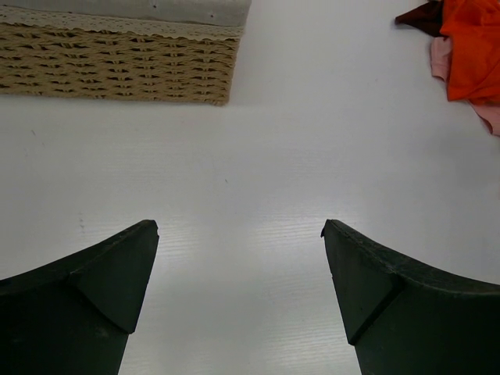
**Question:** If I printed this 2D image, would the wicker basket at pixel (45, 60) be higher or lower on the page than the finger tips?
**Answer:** higher

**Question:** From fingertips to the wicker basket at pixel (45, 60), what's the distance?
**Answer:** 12.3 inches

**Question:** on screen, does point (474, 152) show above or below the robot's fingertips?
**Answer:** above

